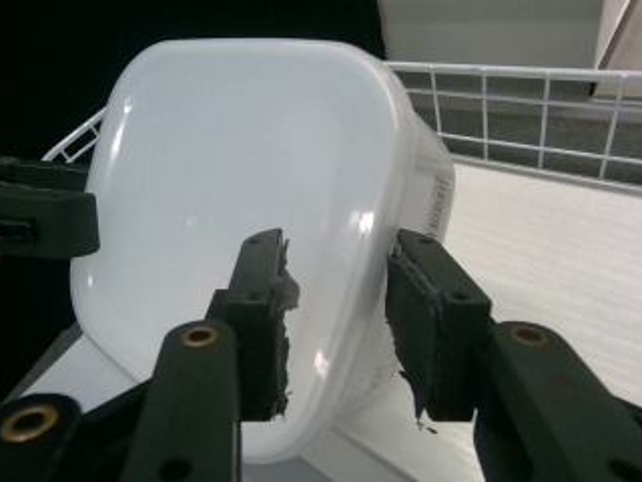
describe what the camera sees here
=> A dark two-jaw gripper with ragged pads is around the edge of a tilted white plastic container, with another dark gripper part at the left and a wire rack or basket behind.
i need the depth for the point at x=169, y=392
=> approximately 5.9 cm
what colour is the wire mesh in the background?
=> The wire mesh is white.
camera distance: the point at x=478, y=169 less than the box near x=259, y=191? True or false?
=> false
